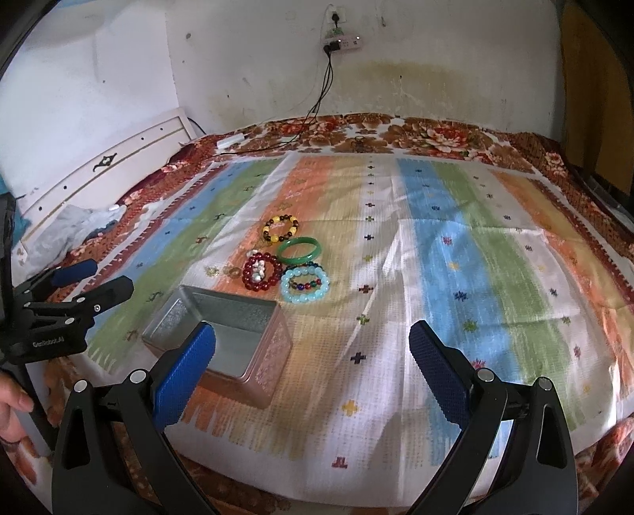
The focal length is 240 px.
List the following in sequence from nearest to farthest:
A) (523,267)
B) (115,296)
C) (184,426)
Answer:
1. (115,296)
2. (184,426)
3. (523,267)

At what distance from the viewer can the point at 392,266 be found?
13.99 inches

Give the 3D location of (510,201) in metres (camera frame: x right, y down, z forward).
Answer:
(0.516, -0.155, 0.482)

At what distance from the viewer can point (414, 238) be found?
0.396 metres

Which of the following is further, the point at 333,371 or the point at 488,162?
the point at 488,162

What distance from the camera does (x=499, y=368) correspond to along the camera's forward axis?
0.653ft

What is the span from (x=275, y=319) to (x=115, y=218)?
0.785 m

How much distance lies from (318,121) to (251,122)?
38.5cm

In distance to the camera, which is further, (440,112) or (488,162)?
(440,112)

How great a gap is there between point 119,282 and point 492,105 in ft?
4.446

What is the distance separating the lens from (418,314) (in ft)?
0.923

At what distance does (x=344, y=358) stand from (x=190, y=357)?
0.636 feet

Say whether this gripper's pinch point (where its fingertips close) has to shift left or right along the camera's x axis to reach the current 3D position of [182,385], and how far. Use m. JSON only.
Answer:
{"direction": "left", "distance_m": 0.051}

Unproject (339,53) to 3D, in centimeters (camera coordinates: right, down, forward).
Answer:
(10.4, -91.8, 79.2)

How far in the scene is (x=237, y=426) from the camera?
0.193m

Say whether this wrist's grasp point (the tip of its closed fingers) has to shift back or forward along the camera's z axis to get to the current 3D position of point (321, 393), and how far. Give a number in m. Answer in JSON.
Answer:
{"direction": "forward", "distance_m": 0.086}

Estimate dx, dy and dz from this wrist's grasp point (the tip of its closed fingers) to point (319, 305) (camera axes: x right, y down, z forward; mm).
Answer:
(4, 23, 187)

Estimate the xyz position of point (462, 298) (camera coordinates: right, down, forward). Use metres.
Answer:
(0.203, 0.053, 0.292)

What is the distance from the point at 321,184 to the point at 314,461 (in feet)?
1.892

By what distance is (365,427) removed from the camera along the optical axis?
0.183 metres

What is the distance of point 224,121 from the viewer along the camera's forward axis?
114.3cm

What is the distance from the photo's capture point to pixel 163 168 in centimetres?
92.0

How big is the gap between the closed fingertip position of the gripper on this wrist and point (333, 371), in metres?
0.132

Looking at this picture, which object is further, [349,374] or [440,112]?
[440,112]

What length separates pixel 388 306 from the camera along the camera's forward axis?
0.970ft

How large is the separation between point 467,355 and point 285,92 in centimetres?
123.4

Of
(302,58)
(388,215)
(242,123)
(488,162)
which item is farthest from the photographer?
(242,123)
